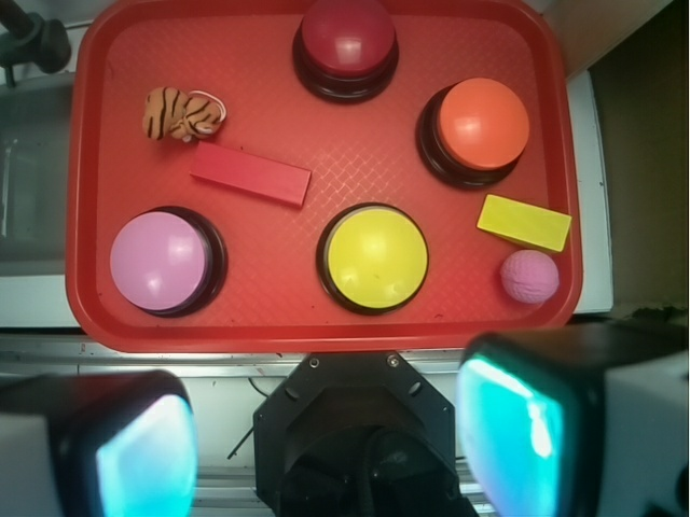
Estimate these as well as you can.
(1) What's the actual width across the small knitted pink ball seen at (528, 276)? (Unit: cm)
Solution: Roughly 4.2cm.
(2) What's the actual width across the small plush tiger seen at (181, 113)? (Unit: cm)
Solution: Roughly 3.2cm.
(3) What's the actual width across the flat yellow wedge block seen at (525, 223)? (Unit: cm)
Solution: Roughly 3.1cm.
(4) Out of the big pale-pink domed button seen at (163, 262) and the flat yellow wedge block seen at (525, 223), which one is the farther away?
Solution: The flat yellow wedge block.
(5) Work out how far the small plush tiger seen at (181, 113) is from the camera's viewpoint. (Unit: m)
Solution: Roughly 0.240m.
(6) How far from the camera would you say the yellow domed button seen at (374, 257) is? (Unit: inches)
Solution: Roughly 9.4in.
